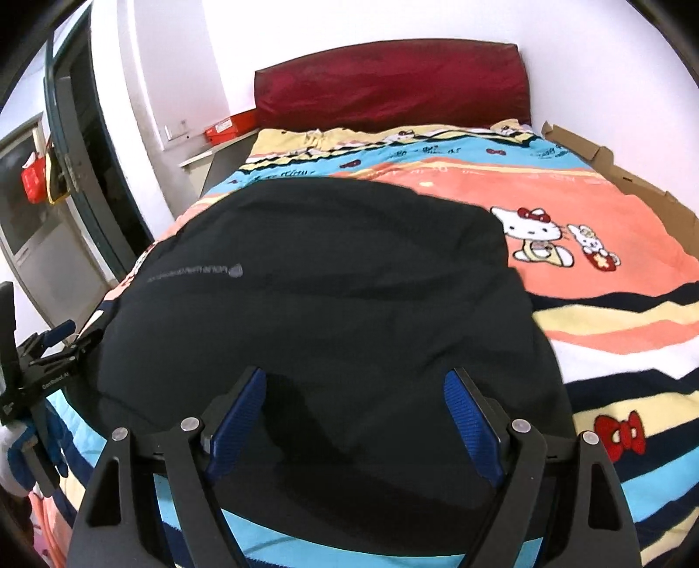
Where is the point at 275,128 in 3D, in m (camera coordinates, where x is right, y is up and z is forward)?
(-0.443, 0.938, 1.236)

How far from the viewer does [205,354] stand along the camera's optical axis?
0.122 meters

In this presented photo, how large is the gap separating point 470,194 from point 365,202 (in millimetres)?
455

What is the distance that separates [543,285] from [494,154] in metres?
0.711

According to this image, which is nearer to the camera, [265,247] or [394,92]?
[265,247]

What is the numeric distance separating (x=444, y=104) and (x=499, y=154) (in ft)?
1.693

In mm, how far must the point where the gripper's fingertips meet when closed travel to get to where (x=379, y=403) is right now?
21

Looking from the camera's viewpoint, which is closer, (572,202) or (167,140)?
(572,202)

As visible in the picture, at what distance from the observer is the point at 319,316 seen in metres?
0.135

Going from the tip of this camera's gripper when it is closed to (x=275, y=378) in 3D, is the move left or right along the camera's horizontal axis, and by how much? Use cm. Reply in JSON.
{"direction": "left", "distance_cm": 3.8}

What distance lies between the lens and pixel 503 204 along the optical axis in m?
0.501

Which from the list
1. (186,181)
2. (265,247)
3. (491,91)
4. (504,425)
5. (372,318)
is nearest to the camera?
(504,425)

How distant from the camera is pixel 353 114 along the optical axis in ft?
3.720

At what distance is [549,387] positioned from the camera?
0.382 feet

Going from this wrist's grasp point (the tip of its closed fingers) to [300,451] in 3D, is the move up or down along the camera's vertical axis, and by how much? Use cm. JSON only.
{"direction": "down", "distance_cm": 2.9}

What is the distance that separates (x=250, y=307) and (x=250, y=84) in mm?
1773

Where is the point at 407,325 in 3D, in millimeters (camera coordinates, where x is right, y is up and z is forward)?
(27, -14, 139)

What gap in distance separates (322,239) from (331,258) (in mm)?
20

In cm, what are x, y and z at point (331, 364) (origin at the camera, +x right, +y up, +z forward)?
(-1.1, -3.1, 12.2)

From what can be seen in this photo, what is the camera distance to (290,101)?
1.123 m

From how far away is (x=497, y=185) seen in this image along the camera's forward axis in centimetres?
57.9

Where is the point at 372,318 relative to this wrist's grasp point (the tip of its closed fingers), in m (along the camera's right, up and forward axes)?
(0.007, 0.026, 0.009)

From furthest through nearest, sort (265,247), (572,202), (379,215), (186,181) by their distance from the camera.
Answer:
(186,181)
(572,202)
(379,215)
(265,247)

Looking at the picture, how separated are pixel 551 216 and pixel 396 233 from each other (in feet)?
1.513

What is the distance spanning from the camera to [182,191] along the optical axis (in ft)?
3.652

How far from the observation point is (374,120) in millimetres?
1141
